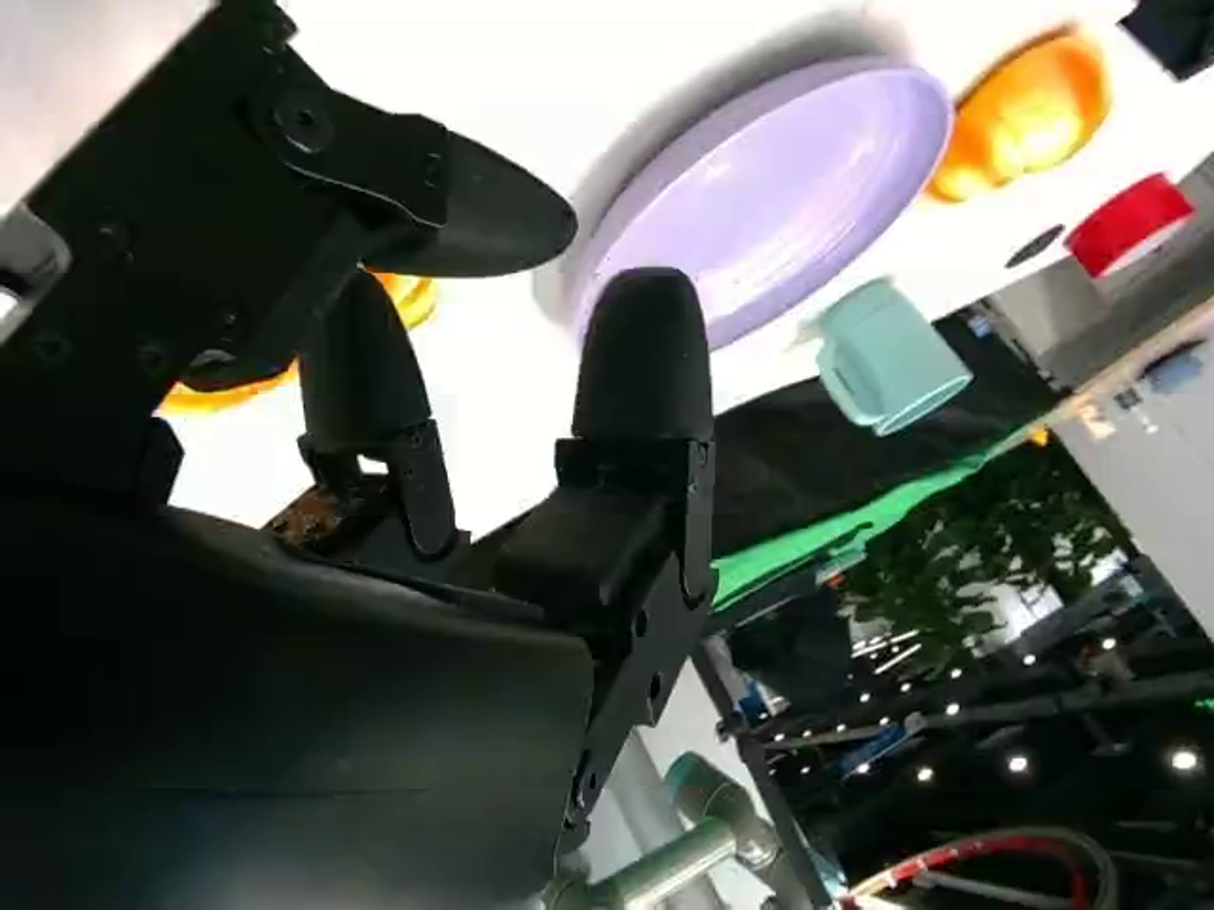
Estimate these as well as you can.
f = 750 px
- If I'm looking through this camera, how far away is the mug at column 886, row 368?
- 52.0 centimetres
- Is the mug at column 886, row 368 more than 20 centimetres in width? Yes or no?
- no
